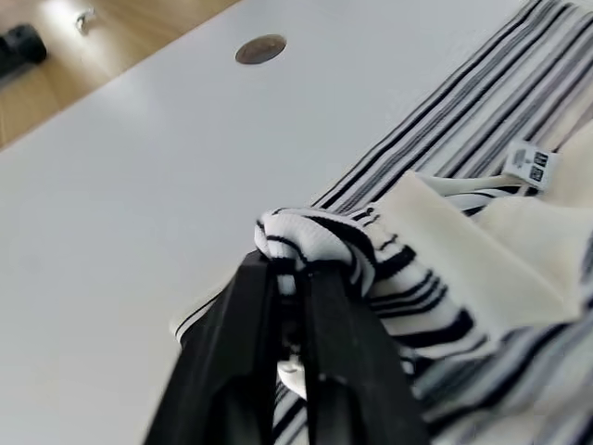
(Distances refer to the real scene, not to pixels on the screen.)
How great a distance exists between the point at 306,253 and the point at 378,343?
2.8cm

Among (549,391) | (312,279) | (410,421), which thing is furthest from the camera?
(549,391)

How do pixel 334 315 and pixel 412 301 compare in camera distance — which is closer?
pixel 334 315

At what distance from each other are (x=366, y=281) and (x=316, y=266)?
0.051 feet

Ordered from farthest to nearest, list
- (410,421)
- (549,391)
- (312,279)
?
(549,391) > (312,279) > (410,421)

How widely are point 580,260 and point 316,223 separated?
4.28 inches

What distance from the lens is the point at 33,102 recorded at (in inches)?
13.03

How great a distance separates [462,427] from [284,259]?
88 millimetres

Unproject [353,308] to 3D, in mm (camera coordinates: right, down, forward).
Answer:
(13, 16, 64)

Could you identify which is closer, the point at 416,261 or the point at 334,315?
the point at 334,315

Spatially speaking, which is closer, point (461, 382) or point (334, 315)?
point (334, 315)

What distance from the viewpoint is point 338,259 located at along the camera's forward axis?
7.5cm

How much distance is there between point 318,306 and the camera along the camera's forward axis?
0.064 meters

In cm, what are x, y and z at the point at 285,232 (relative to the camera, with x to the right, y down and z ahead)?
(-0.4, -0.2, 7.8)

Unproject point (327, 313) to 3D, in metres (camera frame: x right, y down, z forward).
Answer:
(0.006, 0.017, 0.062)

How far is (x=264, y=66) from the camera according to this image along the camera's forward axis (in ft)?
0.851

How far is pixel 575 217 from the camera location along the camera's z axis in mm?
115

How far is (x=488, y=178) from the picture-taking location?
5.64 inches

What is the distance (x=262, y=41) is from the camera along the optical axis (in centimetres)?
28.4

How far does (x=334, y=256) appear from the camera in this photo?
7.5 cm

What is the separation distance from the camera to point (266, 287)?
68mm

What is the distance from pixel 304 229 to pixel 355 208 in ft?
0.283
